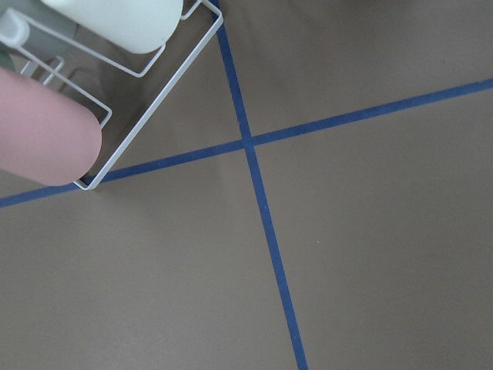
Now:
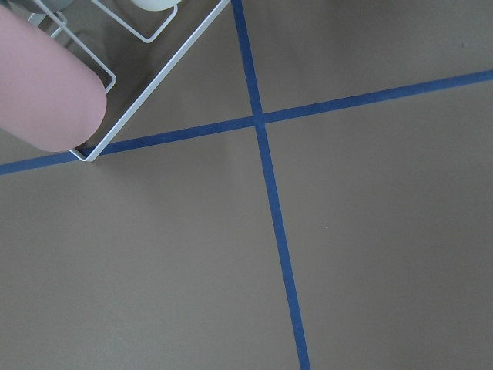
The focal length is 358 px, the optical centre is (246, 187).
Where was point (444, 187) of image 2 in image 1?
[432, 199]
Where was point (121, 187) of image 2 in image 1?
[121, 213]
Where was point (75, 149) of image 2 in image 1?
[78, 179]
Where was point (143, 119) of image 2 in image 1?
[139, 147]
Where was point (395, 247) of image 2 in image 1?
[386, 259]
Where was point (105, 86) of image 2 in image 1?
[101, 121]
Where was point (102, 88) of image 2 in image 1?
[97, 124]
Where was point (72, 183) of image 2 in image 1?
[76, 211]
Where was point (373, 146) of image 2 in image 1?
[360, 162]
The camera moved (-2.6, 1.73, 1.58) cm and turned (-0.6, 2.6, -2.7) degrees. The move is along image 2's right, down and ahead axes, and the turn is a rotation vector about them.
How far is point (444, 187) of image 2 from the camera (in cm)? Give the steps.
Match in image 1: (432, 199)
Lens distortion: small
Corrected for the turn = (432, 199) rotated by (0.6, -2.6, 2.7) degrees = (411, 203)
Shift in x = 411 − 444 = -33 px
Pixels from centre = 411 − 246 = 165 px
Depth = (focal length × move right − pixels from centre × move ahead) ÷ shift = (358 × (-2.6) − 165 × 1.58) ÷ (-33) = (-930.8 − 260.7) ÷ (-33) = -1191.5 ÷ (-33) = 36.1 cm
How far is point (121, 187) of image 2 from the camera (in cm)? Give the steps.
Match in image 1: (121, 213)
Lens distortion: small
Corrected for the turn = (121, 213) rotated by (0.6, -2.6, 2.7) degrees = (102, 203)
Shift in x = 102 − 121 = -19 px
Pixels from centre = 102 − 246 = -144 px
Depth = (focal length × move right − pixels from centre × move ahead) ÷ shift = (358 × (-2.6) − (-144) × 1.58) ÷ (-19) = (-930.8 − (-227.52)) ÷ (-19) = -703.28 ÷ (-19) = 37.0 cm
